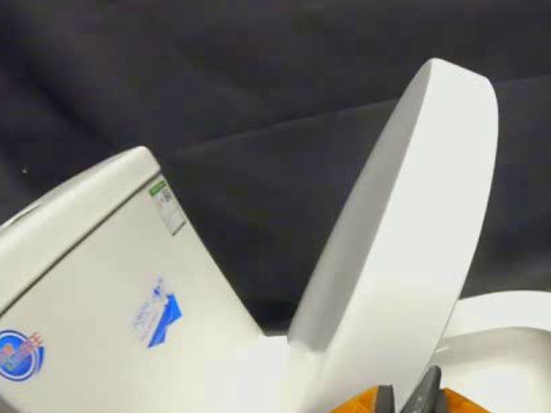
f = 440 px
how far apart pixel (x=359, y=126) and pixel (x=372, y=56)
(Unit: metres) Roughly 0.156 metres.
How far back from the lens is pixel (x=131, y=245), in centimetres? Pixel (x=131, y=245) sits about 43.6 centimetres away.
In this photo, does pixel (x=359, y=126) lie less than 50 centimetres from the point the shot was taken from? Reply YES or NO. NO.
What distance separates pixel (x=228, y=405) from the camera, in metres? About 0.476 metres from the camera.
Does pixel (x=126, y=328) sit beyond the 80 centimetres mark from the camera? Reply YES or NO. NO.
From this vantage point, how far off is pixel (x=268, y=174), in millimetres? I'd estimate 897 millimetres.
